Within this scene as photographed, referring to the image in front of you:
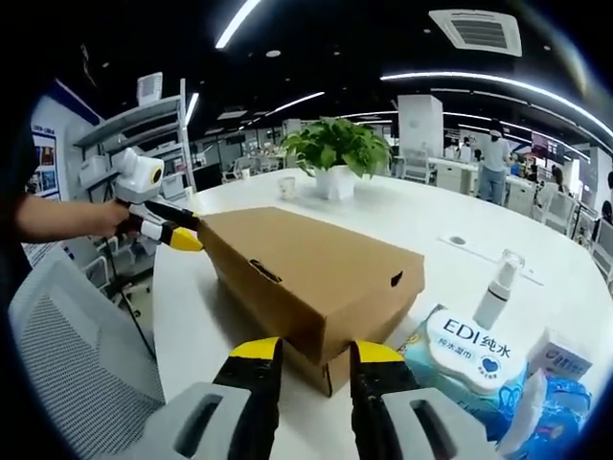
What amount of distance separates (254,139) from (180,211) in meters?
6.59

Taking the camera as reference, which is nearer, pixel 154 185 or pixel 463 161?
pixel 154 185

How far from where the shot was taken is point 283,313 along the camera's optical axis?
110 mm

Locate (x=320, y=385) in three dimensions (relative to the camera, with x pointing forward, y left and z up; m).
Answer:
(0.165, -0.004, -0.136)

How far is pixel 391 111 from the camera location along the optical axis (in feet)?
15.00

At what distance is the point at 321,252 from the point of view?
15.7 cm

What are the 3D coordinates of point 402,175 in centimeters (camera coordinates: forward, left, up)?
(309.2, -147.4, 121.8)

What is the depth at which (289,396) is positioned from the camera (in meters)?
0.16

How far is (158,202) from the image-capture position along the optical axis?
0.841ft

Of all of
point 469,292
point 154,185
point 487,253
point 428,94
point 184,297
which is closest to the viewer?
point 154,185

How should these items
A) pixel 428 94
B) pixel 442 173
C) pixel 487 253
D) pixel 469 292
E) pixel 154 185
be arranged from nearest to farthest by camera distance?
pixel 154 185, pixel 469 292, pixel 487 253, pixel 442 173, pixel 428 94

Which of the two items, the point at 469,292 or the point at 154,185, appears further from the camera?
the point at 469,292

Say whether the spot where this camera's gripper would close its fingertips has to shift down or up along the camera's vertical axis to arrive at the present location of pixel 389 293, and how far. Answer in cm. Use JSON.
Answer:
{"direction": "up", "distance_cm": 2.4}

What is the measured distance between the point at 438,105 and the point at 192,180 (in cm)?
582.3

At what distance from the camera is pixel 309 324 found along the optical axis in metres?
0.10

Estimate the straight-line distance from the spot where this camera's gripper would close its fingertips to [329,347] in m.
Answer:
0.03

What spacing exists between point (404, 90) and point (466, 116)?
7.163ft

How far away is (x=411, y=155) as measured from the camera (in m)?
2.91

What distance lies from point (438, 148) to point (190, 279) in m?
5.74

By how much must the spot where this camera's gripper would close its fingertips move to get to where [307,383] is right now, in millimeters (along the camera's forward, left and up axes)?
(43, 20, -83)

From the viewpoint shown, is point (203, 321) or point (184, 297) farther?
point (184, 297)

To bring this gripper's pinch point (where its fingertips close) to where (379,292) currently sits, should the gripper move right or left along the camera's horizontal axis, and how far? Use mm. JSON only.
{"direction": "right", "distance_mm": 28}

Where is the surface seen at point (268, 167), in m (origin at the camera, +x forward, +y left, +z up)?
(5.267, 1.344, 2.243)

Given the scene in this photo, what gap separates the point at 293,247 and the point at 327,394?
145 mm

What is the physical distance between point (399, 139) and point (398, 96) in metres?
1.30

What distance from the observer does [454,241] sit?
39.6cm

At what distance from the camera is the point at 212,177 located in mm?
2338
